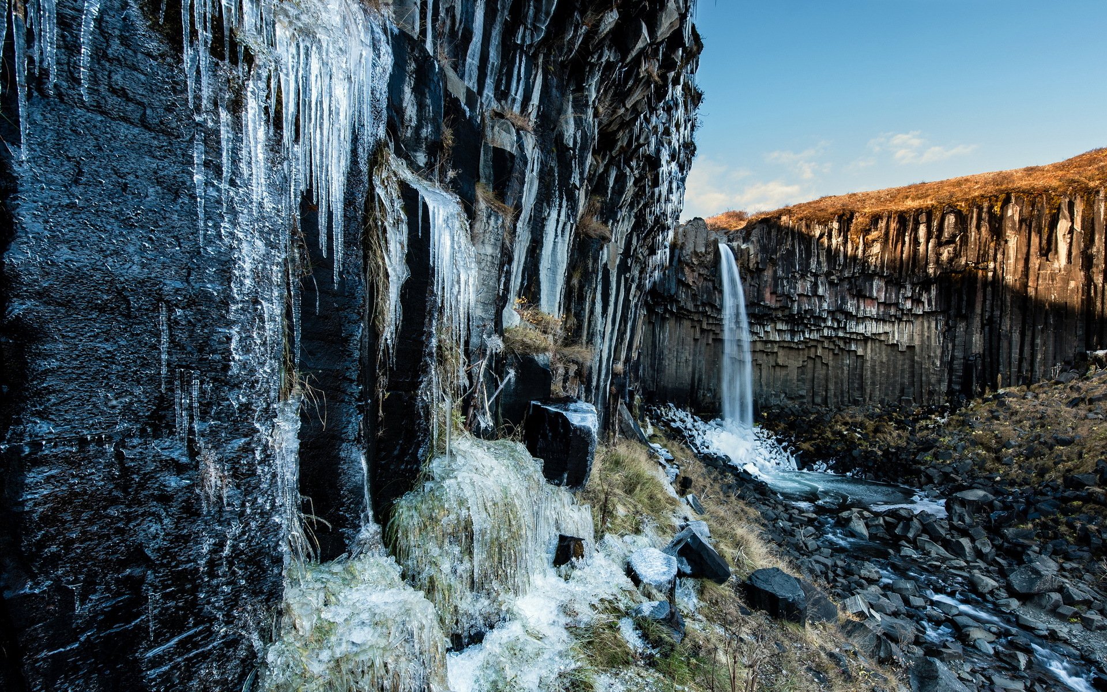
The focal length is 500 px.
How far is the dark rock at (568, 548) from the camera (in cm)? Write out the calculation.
Edge pixels: (560, 534), (560, 566)
Actual span ≈ 29.8 cm
Apparent span = 566 - 534 = 32 px
Distance = focal length * actual span / apparent span = 500 * 29.8 / 32 = 465.6 cm
